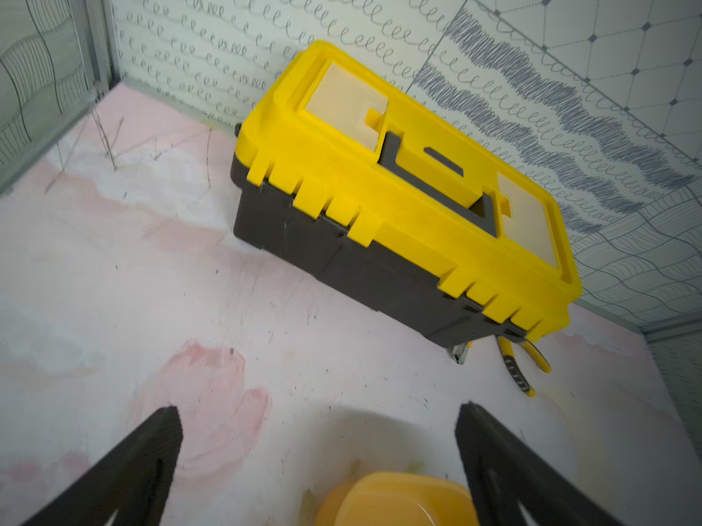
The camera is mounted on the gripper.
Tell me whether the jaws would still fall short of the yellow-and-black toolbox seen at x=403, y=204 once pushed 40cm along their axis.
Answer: Nope.
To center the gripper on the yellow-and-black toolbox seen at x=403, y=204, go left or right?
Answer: Right.
